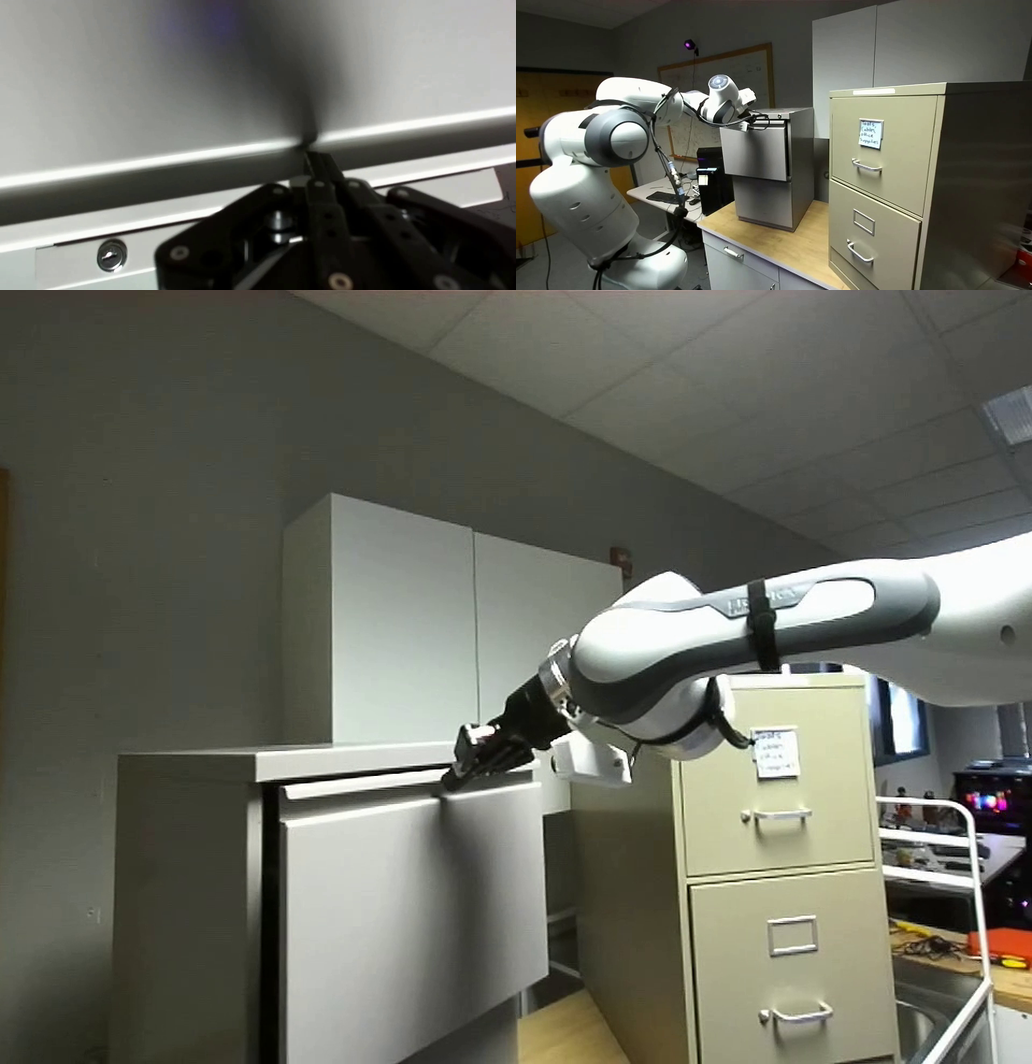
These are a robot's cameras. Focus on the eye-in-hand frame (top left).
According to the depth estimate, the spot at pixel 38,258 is 7.8 in from the camera.
